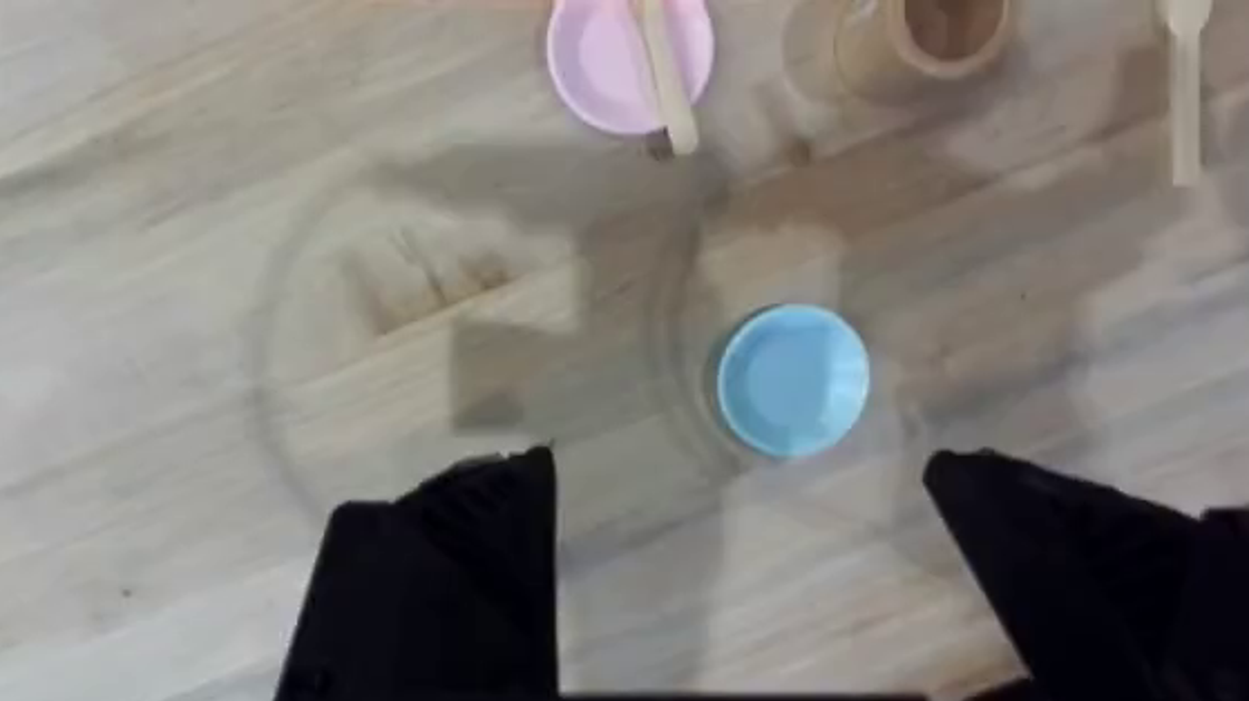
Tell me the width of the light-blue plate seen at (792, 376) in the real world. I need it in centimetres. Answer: Approximately 8.0 cm.
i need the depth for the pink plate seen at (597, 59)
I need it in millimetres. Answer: 392 mm from the camera.
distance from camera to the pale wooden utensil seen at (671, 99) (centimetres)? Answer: 38.4 cm.
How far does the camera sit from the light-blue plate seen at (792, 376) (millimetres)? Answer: Close to 423 mm.
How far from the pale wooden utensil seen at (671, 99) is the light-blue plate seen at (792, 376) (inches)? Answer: Looks like 6.0 in.
